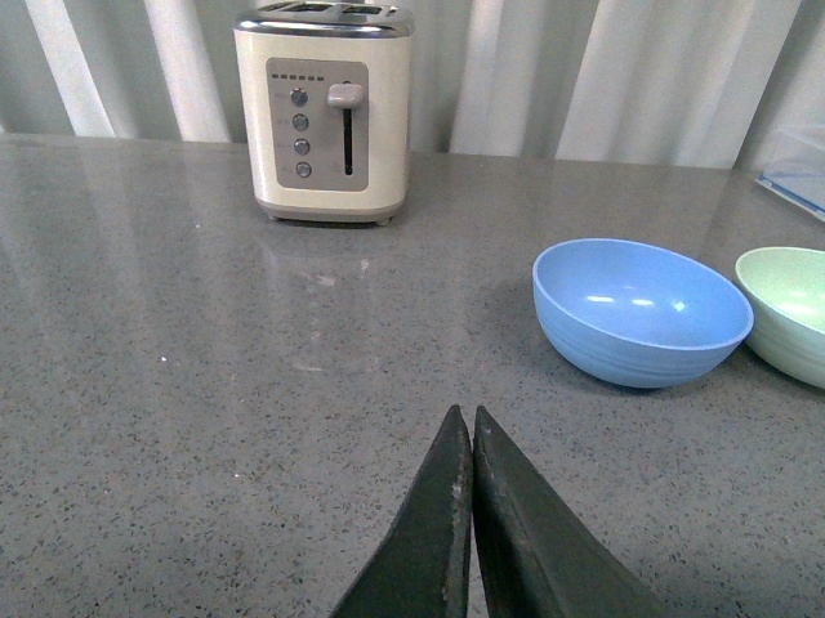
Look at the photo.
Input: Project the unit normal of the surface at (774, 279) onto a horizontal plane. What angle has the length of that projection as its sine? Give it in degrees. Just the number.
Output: 58
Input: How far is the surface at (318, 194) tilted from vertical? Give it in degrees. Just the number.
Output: 1
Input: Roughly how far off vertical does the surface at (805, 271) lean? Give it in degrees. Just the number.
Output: 26
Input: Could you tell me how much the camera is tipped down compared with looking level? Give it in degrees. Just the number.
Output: 33
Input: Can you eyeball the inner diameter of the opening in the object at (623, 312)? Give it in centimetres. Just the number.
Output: 12.6
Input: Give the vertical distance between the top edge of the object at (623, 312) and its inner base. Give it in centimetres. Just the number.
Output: 4.7
